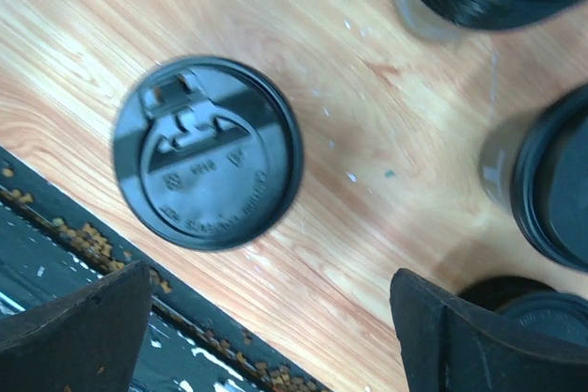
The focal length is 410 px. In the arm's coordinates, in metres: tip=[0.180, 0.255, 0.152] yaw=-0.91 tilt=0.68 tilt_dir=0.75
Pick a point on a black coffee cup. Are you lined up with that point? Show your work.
Black coffee cup: pixel (584, 164)
Where the gripper would land if lowered vertically: (292, 209)
Gap right in the image ≈ 0.126 m
Gap up in the image ≈ 0.037 m
Image right, in the arm's axes = (cos(yaw), sin(yaw)) = (cos(-0.91), sin(-0.91)) = (0.614, -0.790)
Image up, in the arm's axes = (-sin(yaw), cos(yaw)) = (0.790, 0.614)
Move = gap right × image right + gap up × image up = 0.126 × (0.614, -0.790) + 0.037 × (0.790, 0.614) = (0.107, -0.077) m
Target = tip + move = (0.180, 0.255) + (0.107, -0.077) = (0.287, 0.178) m
Distance to move = √(0.107² + (-0.077)²) = 0.132 m
Lined up (within 0.02 m)? 0.132 ≥ 0.02, so no
